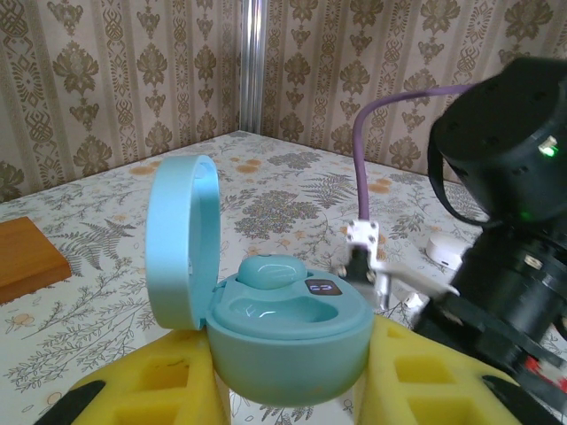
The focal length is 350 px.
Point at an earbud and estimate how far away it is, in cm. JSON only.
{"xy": [260, 272], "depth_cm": 9.3}
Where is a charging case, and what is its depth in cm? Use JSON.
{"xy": [288, 327], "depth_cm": 6.7}
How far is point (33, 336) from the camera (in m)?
0.274
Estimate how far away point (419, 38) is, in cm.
65.9
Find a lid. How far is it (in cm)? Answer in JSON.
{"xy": [183, 208], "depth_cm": 6.3}
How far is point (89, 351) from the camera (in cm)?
26.6
